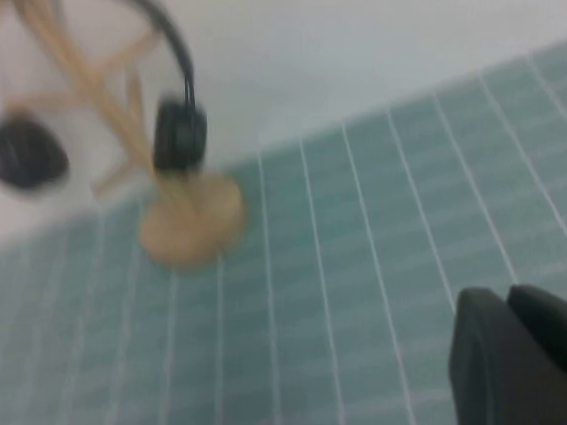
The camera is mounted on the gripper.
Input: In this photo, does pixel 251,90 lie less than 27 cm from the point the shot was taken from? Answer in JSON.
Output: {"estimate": false}
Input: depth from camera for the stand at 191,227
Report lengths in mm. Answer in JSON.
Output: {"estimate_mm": 455}
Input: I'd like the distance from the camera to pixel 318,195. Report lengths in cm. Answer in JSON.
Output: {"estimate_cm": 44.9}
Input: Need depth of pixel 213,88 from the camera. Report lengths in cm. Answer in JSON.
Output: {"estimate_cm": 52.4}
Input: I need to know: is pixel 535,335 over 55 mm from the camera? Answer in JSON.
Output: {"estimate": true}
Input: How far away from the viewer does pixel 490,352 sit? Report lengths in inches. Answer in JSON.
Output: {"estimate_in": 3.5}
